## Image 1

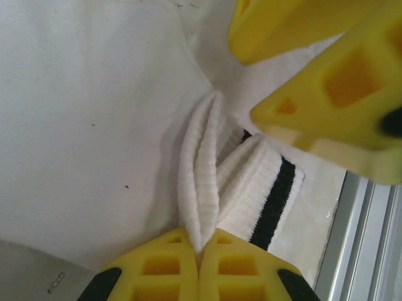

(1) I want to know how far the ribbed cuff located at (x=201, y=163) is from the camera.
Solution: Around 0.092 m.
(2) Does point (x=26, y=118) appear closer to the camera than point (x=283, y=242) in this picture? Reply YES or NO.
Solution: YES.
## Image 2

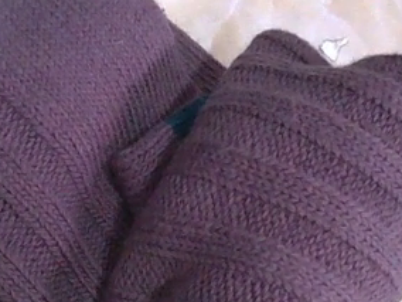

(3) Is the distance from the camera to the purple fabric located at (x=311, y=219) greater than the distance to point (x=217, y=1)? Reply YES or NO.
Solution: NO.
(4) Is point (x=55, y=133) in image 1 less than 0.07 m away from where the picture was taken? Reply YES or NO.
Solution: NO.
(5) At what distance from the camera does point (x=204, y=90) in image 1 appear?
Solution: Around 0.115 m.
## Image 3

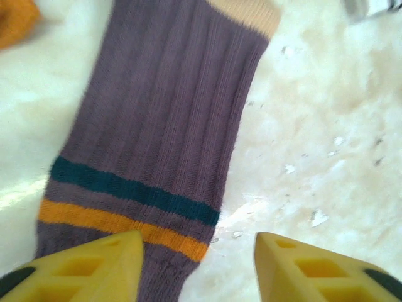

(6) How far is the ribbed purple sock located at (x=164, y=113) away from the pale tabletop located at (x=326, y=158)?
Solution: Around 0.120 m.
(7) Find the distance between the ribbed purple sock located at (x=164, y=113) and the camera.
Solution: Around 0.135 m.
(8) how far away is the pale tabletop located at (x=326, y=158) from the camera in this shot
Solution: Around 0.175 m.
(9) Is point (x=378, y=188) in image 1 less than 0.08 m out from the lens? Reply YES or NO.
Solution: NO.
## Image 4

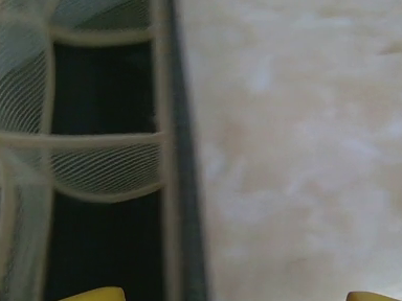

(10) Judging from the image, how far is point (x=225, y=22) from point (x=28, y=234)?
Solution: Around 0.162 m.
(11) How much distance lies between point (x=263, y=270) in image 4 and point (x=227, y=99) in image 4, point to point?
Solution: Around 0.096 m.
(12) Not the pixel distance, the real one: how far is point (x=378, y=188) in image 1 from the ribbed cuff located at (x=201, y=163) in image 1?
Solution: Around 0.161 m.
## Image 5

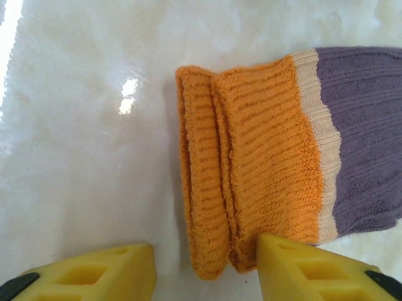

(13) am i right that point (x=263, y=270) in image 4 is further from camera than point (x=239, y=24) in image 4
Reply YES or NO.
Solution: NO.
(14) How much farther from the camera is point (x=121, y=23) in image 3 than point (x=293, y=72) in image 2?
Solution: 0.034 m.
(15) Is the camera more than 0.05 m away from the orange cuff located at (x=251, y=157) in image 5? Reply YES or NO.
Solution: YES.
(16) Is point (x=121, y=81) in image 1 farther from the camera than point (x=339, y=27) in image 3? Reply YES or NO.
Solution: NO.
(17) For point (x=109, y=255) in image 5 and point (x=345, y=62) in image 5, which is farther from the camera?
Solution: Point (x=345, y=62) in image 5.
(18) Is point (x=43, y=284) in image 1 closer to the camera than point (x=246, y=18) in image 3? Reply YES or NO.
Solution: YES.
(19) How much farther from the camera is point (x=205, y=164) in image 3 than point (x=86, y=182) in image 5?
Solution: 0.060 m.
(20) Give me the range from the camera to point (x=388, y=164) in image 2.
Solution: Around 0.087 m.
